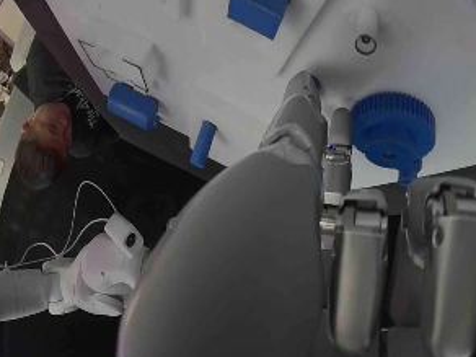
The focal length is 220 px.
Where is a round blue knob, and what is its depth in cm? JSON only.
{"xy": [393, 127], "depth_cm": 11.5}
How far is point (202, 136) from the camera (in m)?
0.204
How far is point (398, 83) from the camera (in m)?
0.105
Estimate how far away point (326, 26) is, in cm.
9.5
